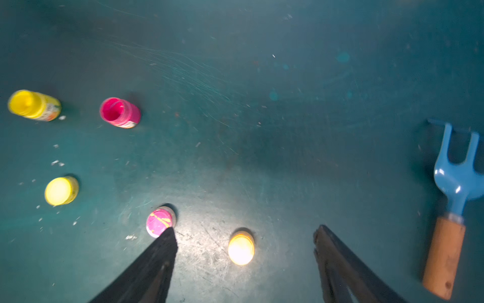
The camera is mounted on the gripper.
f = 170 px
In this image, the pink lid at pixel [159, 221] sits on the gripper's left.
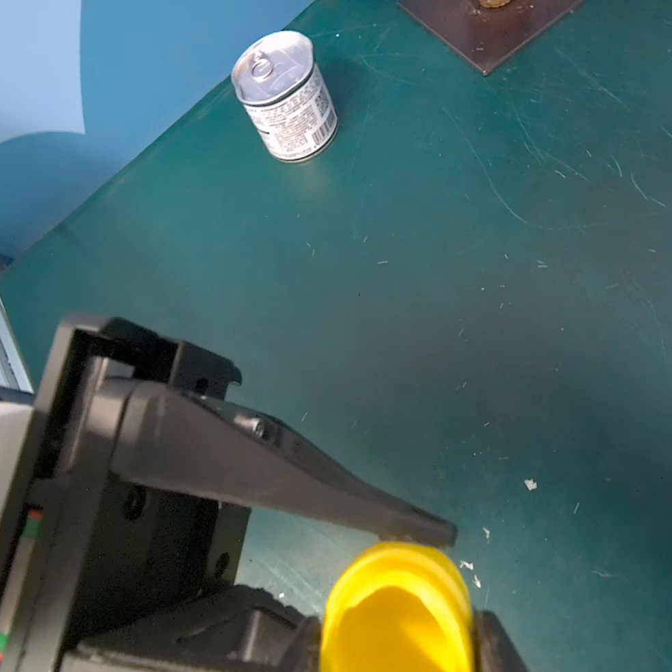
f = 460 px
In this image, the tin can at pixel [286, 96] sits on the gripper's left.
